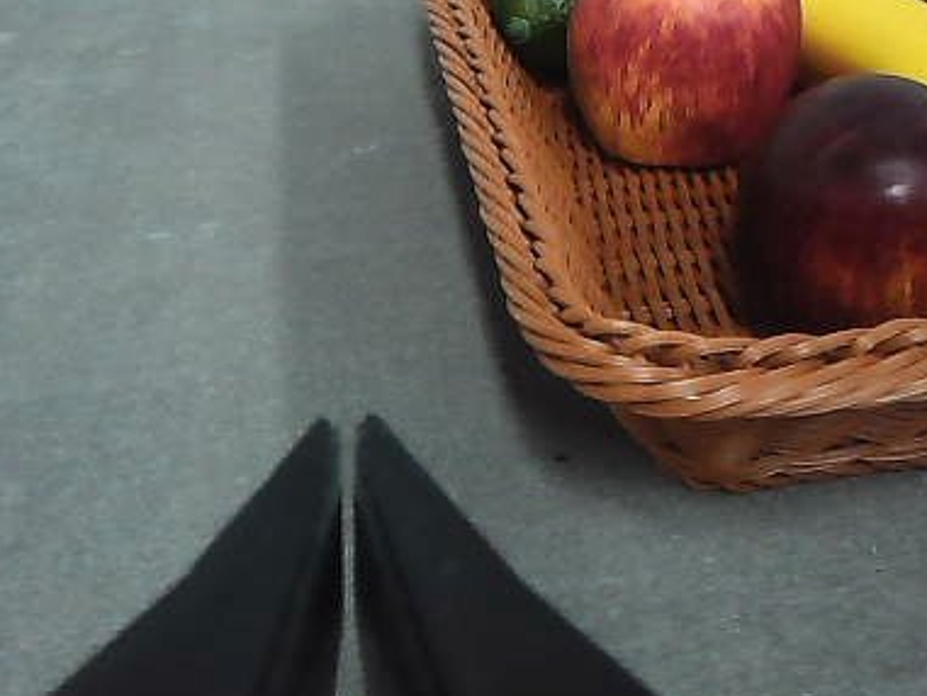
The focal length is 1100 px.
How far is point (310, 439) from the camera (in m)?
0.115
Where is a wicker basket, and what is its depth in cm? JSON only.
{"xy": [609, 251], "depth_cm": 32.2}
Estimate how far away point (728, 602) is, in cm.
23.3
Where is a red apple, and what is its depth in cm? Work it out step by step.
Location: (684, 20)
Endpoints: (570, 46), (799, 46)
Span in pixels = 799 − 570 = 229 px
Real span ≈ 6.5 cm
Depth = focal length × real span ÷ span in pixels = 1100 × 6.5 ÷ 229 = 31.2 cm
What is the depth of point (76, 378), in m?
0.315
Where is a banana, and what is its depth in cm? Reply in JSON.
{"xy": [862, 25], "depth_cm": 34.0}
